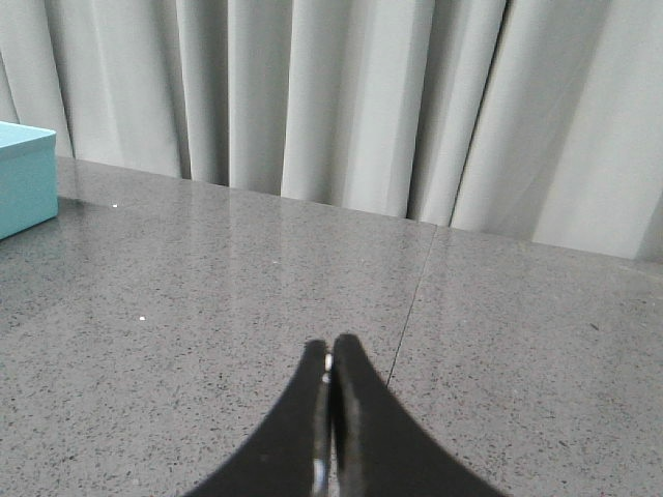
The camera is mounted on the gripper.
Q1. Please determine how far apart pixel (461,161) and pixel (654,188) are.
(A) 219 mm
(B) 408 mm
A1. (A)

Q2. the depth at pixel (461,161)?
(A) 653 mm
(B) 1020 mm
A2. (A)

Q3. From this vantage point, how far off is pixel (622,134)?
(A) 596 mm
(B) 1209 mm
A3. (A)

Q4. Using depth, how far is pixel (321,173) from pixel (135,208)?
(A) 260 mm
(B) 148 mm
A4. (A)

